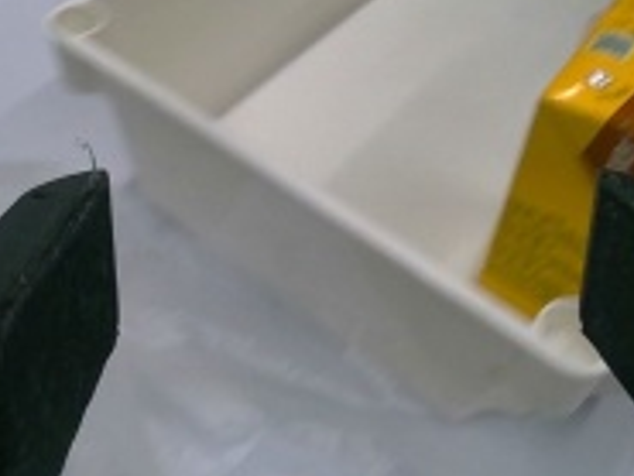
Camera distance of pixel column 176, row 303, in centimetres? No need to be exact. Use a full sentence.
The distance from the camera to pixel column 176, row 303 is 26 cm.
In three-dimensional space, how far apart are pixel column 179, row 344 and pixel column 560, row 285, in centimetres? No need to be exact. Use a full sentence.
From pixel column 179, row 344 to pixel column 560, row 285 it is 12 cm.
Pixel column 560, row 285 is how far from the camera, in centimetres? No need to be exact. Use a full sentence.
From where the picture was taken, pixel column 560, row 285 is about 23 cm away.
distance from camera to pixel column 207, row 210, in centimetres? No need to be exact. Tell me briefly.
The depth at pixel column 207, row 210 is 25 cm.
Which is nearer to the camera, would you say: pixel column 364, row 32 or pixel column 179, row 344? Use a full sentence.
Between pixel column 364, row 32 and pixel column 179, row 344, the one more in the foreground is pixel column 179, row 344.
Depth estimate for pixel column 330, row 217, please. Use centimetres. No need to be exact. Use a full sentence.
The camera is separated from pixel column 330, row 217 by 19 cm.
